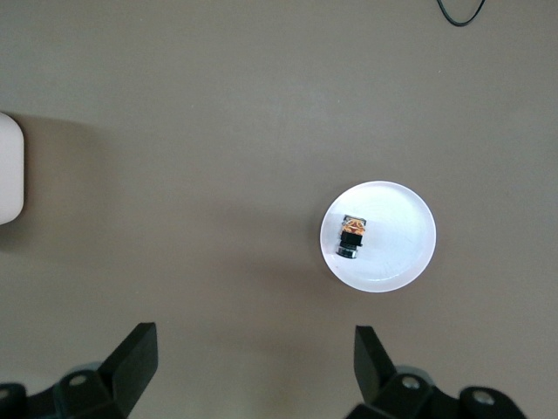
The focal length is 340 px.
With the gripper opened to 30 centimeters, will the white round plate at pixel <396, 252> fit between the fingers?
Yes

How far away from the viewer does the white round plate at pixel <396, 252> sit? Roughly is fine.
Roughly 56 centimeters

